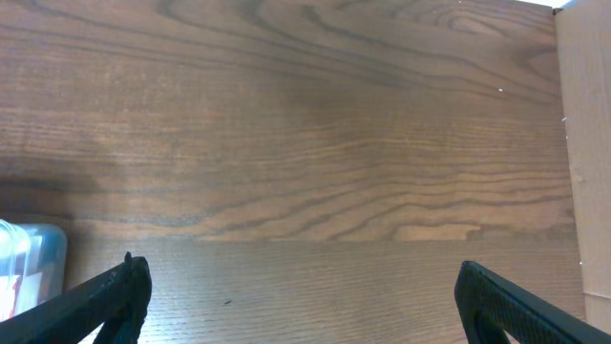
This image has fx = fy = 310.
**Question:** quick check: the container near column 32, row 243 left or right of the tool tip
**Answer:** Left.

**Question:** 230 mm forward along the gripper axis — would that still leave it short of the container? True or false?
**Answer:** False.

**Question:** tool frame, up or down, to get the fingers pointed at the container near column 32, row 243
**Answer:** Down.

